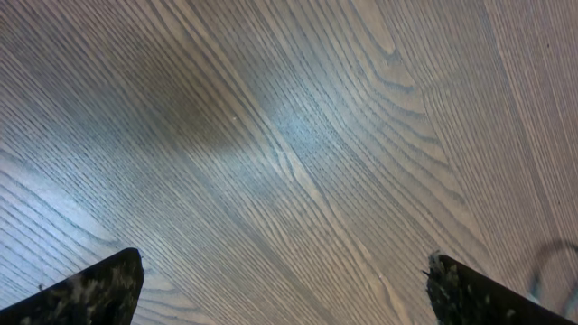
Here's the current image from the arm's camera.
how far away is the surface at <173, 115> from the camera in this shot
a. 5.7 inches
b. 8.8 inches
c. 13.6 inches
b

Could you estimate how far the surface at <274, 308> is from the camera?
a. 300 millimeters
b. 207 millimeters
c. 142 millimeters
a

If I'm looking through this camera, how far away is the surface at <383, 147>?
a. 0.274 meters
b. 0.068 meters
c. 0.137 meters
a

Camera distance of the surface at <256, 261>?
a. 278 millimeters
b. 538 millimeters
a

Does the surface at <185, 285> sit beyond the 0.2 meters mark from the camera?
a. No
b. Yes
b

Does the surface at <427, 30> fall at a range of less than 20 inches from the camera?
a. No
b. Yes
b

